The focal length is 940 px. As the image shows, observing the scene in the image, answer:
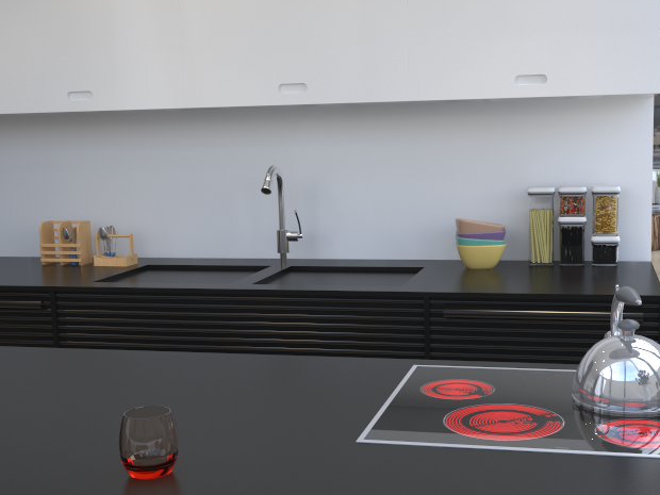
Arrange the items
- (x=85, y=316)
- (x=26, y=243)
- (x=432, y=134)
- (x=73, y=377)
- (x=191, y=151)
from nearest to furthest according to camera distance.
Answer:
1. (x=73, y=377)
2. (x=85, y=316)
3. (x=432, y=134)
4. (x=191, y=151)
5. (x=26, y=243)

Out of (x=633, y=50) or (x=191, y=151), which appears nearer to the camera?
(x=633, y=50)

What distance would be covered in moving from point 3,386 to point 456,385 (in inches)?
40.2

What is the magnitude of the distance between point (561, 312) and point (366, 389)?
1281 millimetres

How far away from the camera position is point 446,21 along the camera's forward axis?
3.57 m

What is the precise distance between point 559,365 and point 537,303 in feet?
3.23

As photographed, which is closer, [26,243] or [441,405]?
[441,405]

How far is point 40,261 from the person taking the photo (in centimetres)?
425

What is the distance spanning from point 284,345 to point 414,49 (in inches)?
48.5

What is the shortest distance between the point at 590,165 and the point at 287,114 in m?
1.31

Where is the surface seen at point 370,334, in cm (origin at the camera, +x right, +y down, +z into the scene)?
(14, 31, 332)

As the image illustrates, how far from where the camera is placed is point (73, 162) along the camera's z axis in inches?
175

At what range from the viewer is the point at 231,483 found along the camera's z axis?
151cm

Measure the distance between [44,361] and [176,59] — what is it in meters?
1.82

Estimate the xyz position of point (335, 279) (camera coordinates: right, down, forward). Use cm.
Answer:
(2, 13, 370)

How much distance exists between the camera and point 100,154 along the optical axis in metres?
4.41

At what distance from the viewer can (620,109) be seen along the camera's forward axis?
3.77m

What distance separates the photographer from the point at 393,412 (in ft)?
6.09

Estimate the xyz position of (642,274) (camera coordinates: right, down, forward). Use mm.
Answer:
(1167, 99, 3474)

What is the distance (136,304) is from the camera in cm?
355

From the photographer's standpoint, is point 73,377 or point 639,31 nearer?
point 73,377

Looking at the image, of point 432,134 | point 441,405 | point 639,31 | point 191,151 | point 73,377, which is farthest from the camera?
point 191,151

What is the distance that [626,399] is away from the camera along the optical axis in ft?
5.86
